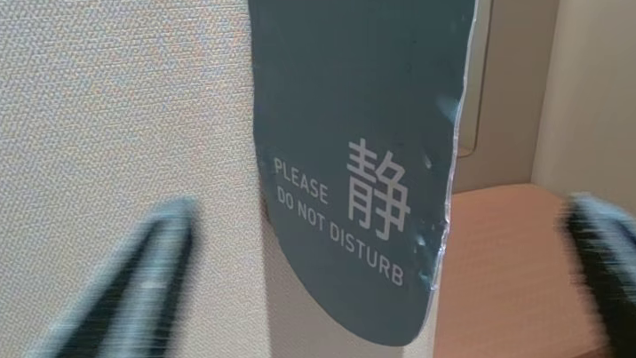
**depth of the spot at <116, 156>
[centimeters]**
Maybe 22.2 centimeters.

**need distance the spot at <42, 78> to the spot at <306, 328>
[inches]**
Roughly 6.6 inches.

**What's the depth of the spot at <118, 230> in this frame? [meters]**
I'd say 0.232 meters.

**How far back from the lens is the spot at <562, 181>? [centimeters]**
I'd say 105.9 centimeters.

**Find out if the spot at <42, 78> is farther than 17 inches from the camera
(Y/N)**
N

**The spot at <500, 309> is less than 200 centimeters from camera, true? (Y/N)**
Y

